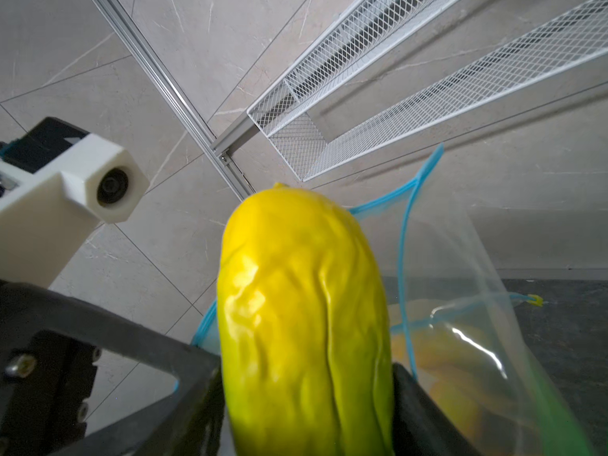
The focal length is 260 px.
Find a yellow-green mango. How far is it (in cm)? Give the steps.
Pixel: (300, 293)
Edge pixels: (219, 330), (388, 316)
Size in pixels = √((388 - 219)² + (330 - 316)²) = 170 px
Physical size ≈ 4.9 cm
Depth = focal length × physical size / size in pixels = 260 × 4.9 / 170 = 7.5 cm
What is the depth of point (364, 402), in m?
0.069
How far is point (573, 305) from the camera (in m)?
0.331
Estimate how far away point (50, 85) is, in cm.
51.0
